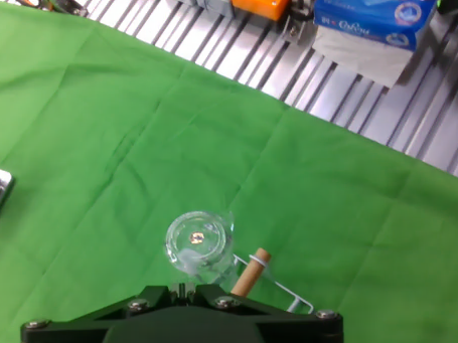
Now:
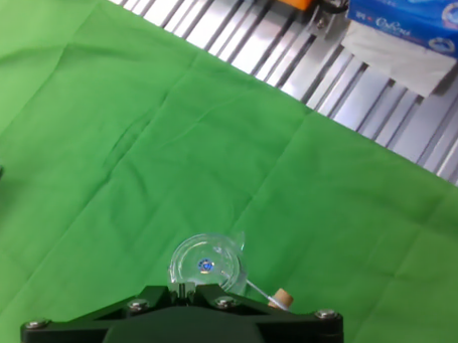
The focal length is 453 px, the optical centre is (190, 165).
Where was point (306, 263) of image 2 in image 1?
[292, 241]
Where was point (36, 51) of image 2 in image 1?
[41, 73]
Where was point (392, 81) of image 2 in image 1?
[359, 76]
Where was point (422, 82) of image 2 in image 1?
[385, 75]
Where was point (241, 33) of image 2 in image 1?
[223, 45]
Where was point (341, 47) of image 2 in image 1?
[313, 50]
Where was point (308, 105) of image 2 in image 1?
[286, 102]
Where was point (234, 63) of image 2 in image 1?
[218, 71]
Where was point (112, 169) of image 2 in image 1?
[114, 171]
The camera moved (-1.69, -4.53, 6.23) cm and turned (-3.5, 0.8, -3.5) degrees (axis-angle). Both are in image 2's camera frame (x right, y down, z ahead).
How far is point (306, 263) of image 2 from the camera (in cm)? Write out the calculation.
In image 1: (292, 241)
Lens distortion: small
With the camera's turn undone = (292, 241) rotated by (3.5, -0.8, 3.5) degrees = (281, 218)
Shift in y = 218 − 263 = -45 px
Pixels from centre = 218 − 165 = 53 px
Depth = (focal length × move down − pixels from centre × move ahead) / shift = (453 × (-4.53) − 53 × 6.23) / (-45) = (-2052.09 − 330.19) / (-45) = -2382.28 / (-45) = 52.9 cm
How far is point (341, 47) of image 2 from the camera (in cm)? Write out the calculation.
In image 1: (313, 50)
Lens distortion: small
With the camera's turn undone = (313, 50) rotated by (3.5, -0.8, 3.5) degrees = (316, 28)
Shift in x = 316 − 341 = -25 px
Pixels from centre = 316 − 190 = 126 px
Depth = (focal length × move right − pixels from centre × move ahead) / shift = (453 × (-1.69) − 126 × 6.23) / (-25) = (-765.57 − 784.98) / (-25) = -1550.55 / (-25) = 62.0 cm
